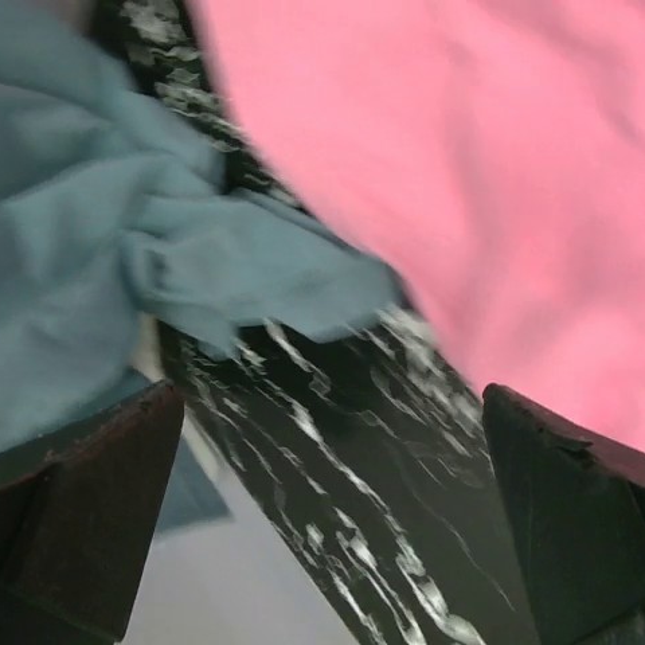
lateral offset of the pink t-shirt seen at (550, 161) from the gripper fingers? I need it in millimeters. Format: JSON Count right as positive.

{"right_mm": 107}

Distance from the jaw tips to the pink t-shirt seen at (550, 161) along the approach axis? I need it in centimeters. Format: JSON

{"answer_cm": 15.1}

